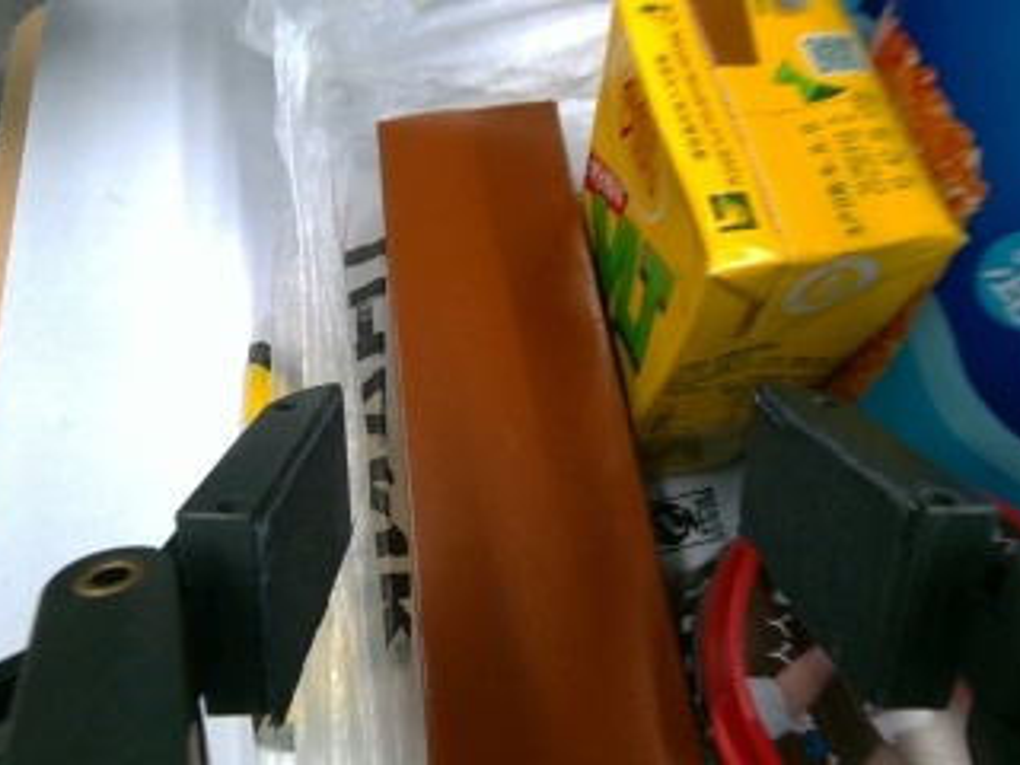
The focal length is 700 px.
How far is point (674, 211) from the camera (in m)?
0.115
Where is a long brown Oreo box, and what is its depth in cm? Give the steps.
Position in the image: (514, 447)
Edges: (407, 452), (630, 432)
Apparent span = sqrt((630 - 407)**2 + (452 - 432)**2) = 224 px
Real span ~ 4.6 cm
Distance = focal length * real span / apparent span = 700 * 4.6 / 224 = 14.4 cm
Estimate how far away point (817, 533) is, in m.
0.078
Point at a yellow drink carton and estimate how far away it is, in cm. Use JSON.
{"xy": [750, 176], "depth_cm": 10.7}
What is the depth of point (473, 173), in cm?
17.4
